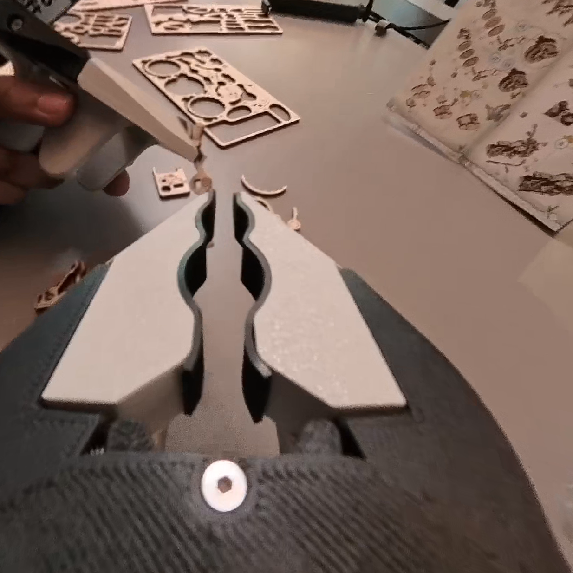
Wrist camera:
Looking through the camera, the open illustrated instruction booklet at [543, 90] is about 0.298 m away.
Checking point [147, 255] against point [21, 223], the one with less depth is point [147, 255].
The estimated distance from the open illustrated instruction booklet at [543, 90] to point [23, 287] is 0.386 m.
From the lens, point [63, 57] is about 0.141 m away.
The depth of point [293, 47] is 0.422 m.
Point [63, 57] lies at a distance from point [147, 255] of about 0.124 m.
